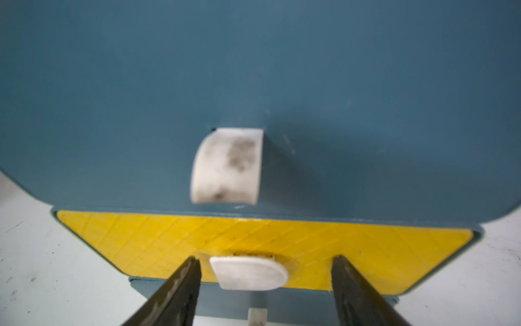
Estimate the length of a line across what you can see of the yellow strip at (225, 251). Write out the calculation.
True size ≈ 18.2 cm
Edge pixels: (90, 245), (441, 262)
Apparent size = √((441 − 90)² + (262 − 245)²) = 351 px
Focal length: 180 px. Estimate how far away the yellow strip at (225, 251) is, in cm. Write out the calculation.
Depth = focal length × true size / apparent size = 180 × 18.2 / 351 = 9.3 cm
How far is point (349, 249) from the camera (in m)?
0.084
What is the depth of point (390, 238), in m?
0.078
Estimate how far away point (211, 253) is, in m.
0.096
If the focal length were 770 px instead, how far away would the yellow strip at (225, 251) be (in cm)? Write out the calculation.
Depth = focal length × true size / apparent size = 770 × 18.2 / 351 = 39.9 cm
